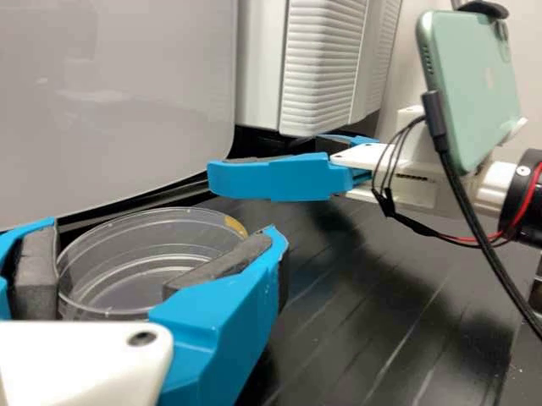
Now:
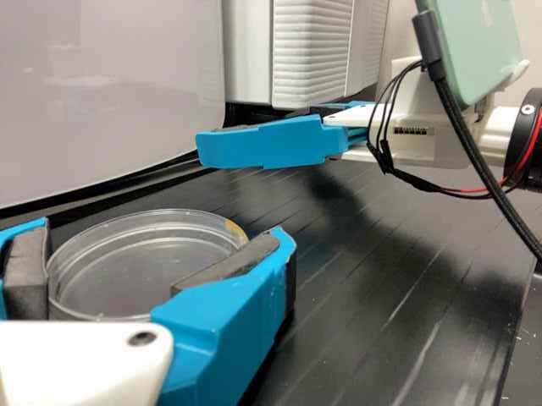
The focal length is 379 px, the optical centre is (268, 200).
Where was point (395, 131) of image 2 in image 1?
[398, 175]
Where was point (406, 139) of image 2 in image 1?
[408, 185]
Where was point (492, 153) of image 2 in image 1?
[488, 206]
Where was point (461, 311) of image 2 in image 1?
[454, 358]
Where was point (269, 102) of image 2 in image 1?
[277, 129]
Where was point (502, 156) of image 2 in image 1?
[498, 210]
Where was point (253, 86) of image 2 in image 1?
[262, 111]
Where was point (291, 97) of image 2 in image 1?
[298, 124]
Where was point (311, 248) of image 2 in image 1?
[313, 284]
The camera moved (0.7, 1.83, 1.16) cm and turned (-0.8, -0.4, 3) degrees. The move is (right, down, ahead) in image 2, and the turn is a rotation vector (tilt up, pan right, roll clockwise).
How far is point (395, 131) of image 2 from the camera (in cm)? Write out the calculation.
In image 1: (398, 175)
Lens distortion: small
Without the rotation = (398, 175) rotated by (0.8, 0.4, -3) degrees = (399, 163)
Disparity in y = 163 - 131 = 32 px
Pixels from centre = 163 - 200 = -37 px
Depth = (focal length * move down - pixels from centre * move ahead) / disparity = (379 * 1.83 - (-37) * 1.16) / 32 = (693.57 - (-42.92)) / 32 = 736.49 / 32 = 23.0 cm
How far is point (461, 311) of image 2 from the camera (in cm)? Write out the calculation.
In image 1: (454, 358)
Lens distortion: small
Without the rotation = (454, 358) rotated by (0.8, 0.4, -3) degrees = (464, 342)
Disparity in y = 342 - 311 = 31 px
Pixels from centre = 342 - 200 = 142 px
Depth = (focal length * move down - pixels from centre * move ahead) / disparity = (379 * 1.83 - 142 * 1.16) / 31 = (693.57 - 164.72) / 31 = 528.85 / 31 = 17.1 cm
